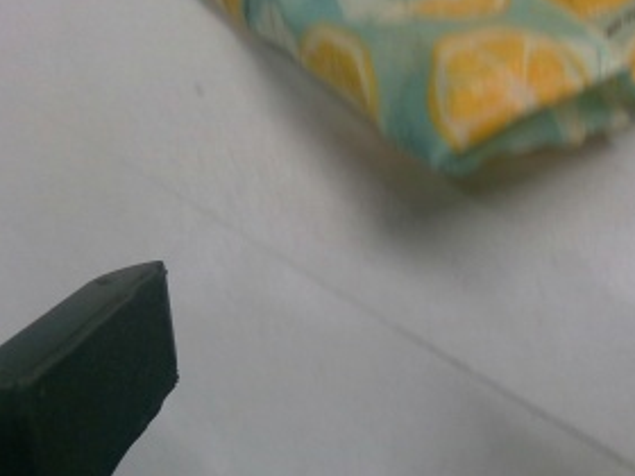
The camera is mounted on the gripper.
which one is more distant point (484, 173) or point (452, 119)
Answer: point (484, 173)
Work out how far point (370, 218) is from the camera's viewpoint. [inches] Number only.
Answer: 6.6
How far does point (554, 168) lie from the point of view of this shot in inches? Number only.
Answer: 6.7
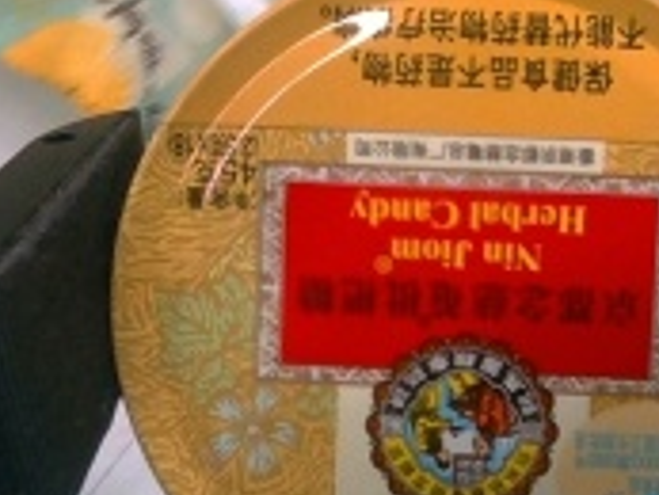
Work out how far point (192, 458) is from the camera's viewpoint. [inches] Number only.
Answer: 3.4
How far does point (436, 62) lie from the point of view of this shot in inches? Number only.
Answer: 3.0
